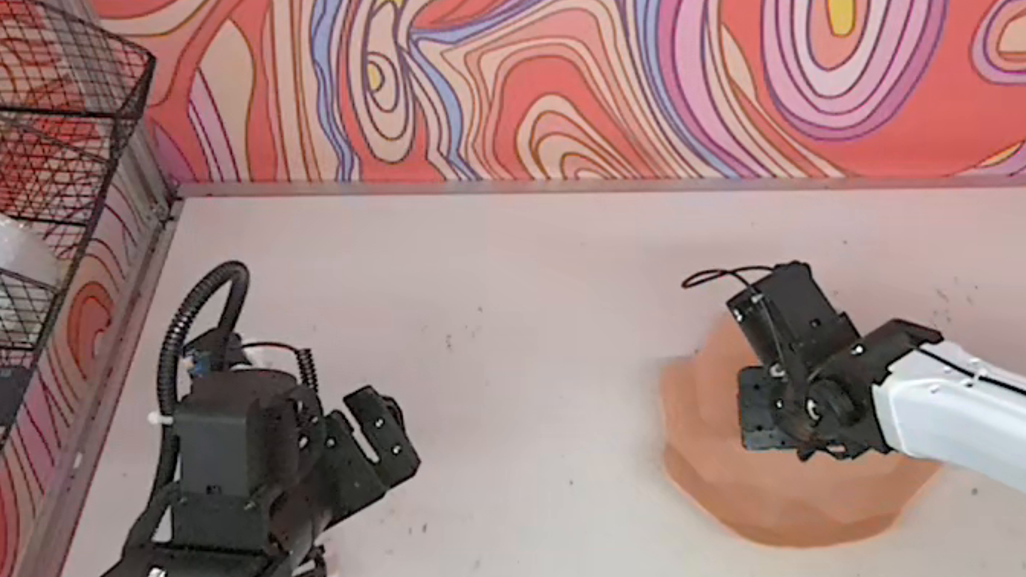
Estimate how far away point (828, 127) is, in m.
1.234
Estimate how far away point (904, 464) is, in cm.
97.7
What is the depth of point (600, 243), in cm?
132.9
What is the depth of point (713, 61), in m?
1.169
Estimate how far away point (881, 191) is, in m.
1.270
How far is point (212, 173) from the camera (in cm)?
125.8
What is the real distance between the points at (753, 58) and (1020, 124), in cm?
31.1
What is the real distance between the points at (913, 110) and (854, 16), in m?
0.148
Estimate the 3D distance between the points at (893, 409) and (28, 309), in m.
0.566
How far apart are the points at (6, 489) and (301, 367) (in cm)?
47.5
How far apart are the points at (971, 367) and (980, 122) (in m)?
0.624
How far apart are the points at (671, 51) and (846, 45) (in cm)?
18.1
